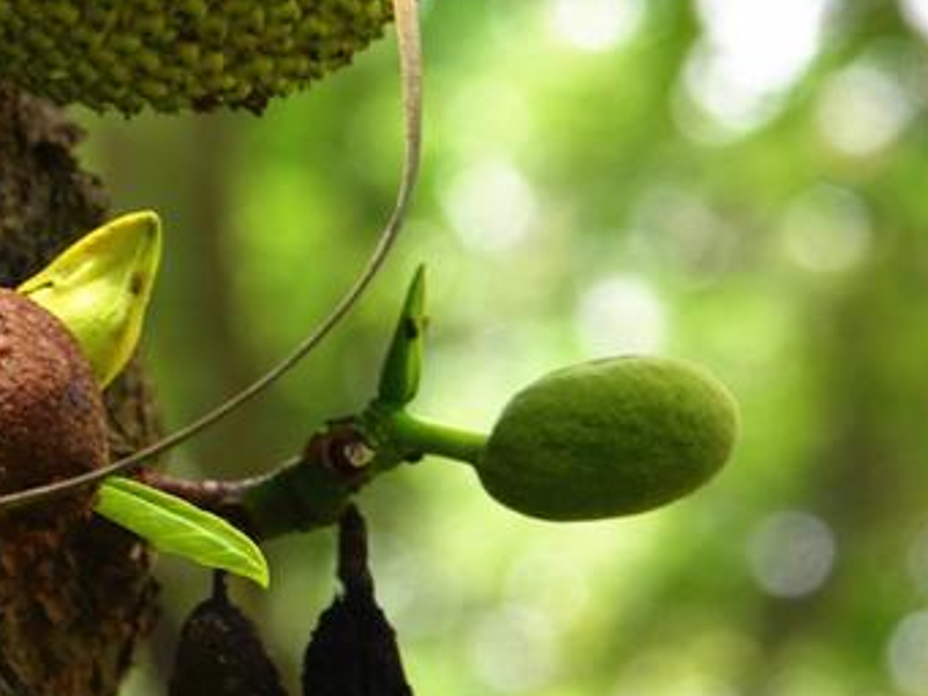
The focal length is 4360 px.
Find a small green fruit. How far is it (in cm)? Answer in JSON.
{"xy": [608, 439], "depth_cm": 89.6}
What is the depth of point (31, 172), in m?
1.04
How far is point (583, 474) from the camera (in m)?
0.90
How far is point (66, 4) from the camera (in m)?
0.94
